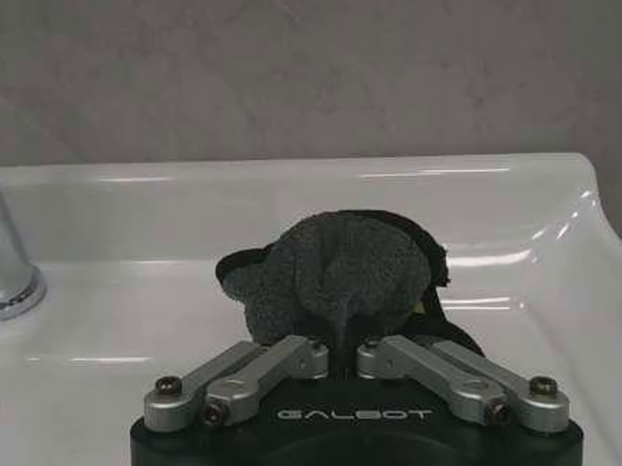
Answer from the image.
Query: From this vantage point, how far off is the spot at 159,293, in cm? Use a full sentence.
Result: From the lens, the spot at 159,293 is about 38.4cm away.
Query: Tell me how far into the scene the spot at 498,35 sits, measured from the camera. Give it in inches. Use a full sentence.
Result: Relative to the camera, the spot at 498,35 sits at a depth of 14.0in.
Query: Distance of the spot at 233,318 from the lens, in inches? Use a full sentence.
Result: From the viewpoint of this photo, the spot at 233,318 is 14.4in away.
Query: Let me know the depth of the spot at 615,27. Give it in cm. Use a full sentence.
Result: The estimated depth of the spot at 615,27 from the camera is 35.7cm.
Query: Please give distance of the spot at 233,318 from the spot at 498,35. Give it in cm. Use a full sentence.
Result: The actual distance between the spot at 233,318 and the spot at 498,35 is close to 25.3cm.
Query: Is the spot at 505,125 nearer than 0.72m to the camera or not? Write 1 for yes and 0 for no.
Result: 1
